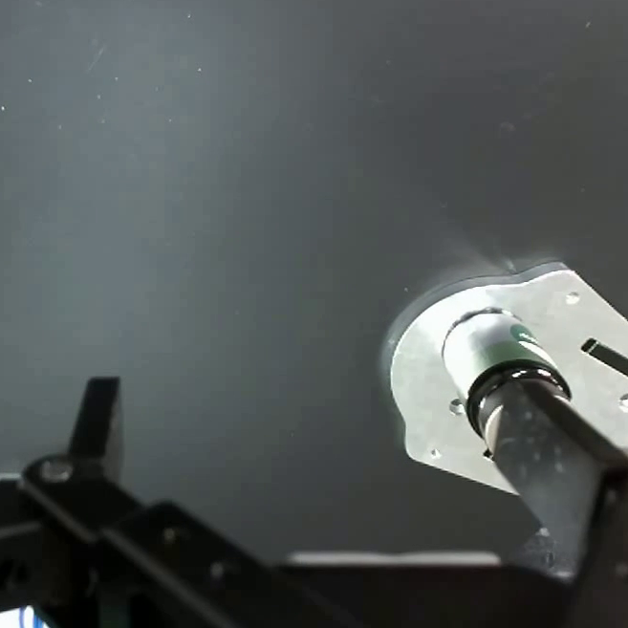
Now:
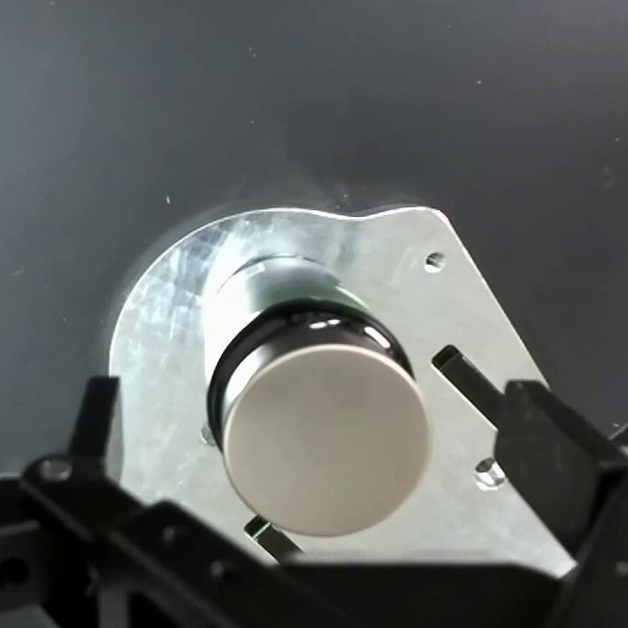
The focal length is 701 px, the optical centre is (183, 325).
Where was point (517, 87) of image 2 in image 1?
[606, 185]
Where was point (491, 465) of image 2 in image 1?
out of view
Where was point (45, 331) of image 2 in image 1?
[346, 369]
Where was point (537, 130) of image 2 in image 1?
[624, 205]
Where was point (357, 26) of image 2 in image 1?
[501, 175]
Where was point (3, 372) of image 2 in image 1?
[325, 394]
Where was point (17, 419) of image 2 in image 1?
[337, 417]
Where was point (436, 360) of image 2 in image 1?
[584, 348]
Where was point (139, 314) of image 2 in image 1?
[402, 355]
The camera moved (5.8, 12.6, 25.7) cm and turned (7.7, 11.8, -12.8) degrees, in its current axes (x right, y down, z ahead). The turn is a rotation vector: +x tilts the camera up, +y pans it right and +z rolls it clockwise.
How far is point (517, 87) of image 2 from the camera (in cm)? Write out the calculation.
Match in image 1: (606, 185)
Lens distortion: small
With the camera's turn undone = (606, 185) rotated by (-7.7, -11.8, 12.8) degrees = (435, 361)
Disparity in y = 361 - 87 = 274 px
Pixels from centre = 361 - 325 = 36 px
Depth = (focal length * move down - pixels from centre * move ahead) / disparity = (701 * 12.6 - 36 * 25.7) / 274 = (8832.6 - 925.2) / 274 = 7907.4 / 274 = 28.9 cm
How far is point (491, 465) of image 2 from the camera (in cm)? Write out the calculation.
Match in image 1: out of view, so can't triangulate
Depth by eye: about 31.1 cm
